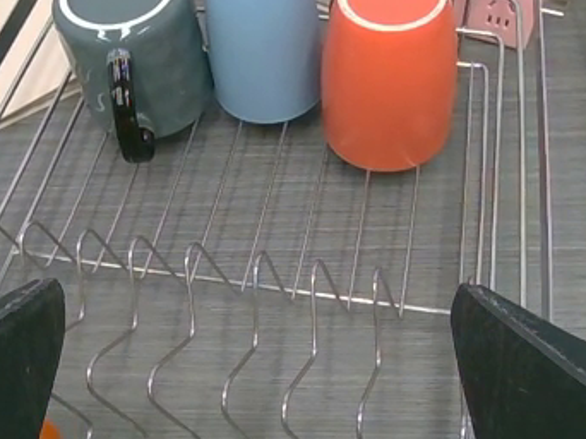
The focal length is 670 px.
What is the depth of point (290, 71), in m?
0.421
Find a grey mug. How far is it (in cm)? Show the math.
Location: (129, 26)
Edge pixels: (76, 77), (199, 27)
Size in the image = √((199 − 76)² + (77 − 27)²) = 133 px
Actual size ≈ 8.1 cm
Distance from the camera = focal length × actual size / size in the image = 670 × 8.1 / 133 = 40.8 cm
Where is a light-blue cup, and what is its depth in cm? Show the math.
Location: (263, 18)
Edge pixels: (208, 31), (317, 19)
Size in the image = √((317 − 208)² + (31 − 19)²) = 110 px
Actual size ≈ 6.6 cm
Distance from the camera = focal length × actual size / size in the image = 670 × 6.6 / 110 = 40.2 cm
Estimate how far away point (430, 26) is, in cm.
34.3
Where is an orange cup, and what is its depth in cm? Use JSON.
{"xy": [389, 69], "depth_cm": 35.6}
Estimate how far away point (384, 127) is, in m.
0.388
